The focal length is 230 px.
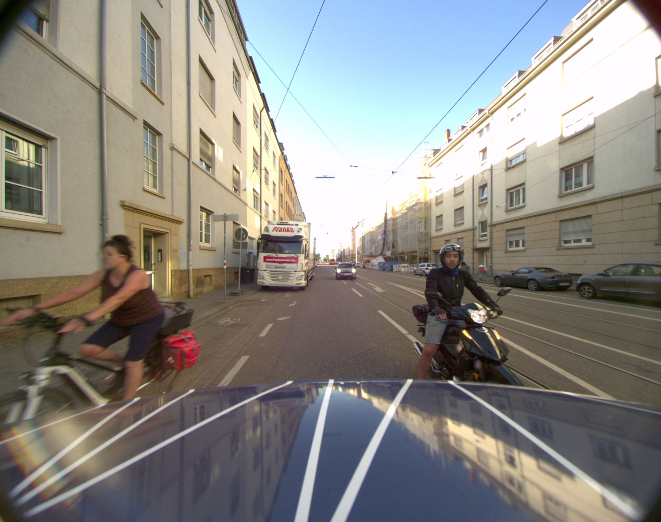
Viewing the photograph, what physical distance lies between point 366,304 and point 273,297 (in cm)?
462

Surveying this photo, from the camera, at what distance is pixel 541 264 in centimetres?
1559

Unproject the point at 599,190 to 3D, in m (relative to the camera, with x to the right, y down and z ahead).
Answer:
(14.21, -3.88, 12.31)

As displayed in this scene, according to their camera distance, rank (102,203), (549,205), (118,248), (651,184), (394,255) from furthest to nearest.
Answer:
(394,255)
(549,205)
(651,184)
(118,248)
(102,203)

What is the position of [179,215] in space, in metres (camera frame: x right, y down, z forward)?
(-5.65, -1.79, 8.58)

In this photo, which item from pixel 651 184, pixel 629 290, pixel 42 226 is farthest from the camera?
pixel 651 184

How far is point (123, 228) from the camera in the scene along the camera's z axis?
619cm

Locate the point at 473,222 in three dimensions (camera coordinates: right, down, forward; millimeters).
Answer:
(13779, -3996, 22578)

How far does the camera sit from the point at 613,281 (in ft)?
28.6

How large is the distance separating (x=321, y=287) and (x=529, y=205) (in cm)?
1584

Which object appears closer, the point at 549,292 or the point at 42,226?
the point at 42,226

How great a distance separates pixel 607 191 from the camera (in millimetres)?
11993

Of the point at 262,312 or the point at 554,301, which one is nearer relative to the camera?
the point at 262,312

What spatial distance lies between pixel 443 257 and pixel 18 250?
30689 millimetres

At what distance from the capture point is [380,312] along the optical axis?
744 centimetres

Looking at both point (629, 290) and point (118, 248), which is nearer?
point (118, 248)

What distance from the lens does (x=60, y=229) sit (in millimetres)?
4682

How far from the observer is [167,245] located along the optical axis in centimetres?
788

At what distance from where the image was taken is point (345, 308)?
8163mm

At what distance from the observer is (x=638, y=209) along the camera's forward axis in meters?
10.8

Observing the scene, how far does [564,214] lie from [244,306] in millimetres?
18710

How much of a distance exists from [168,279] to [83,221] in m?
3.18

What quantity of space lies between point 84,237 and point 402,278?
788 inches
